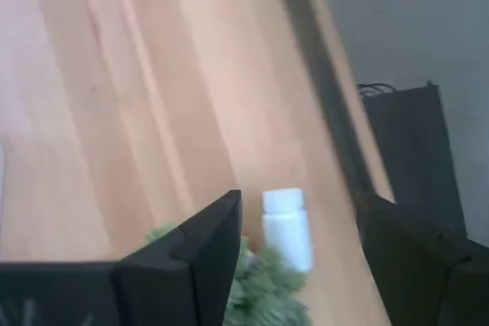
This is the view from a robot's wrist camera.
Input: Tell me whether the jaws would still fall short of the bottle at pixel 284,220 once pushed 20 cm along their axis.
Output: no
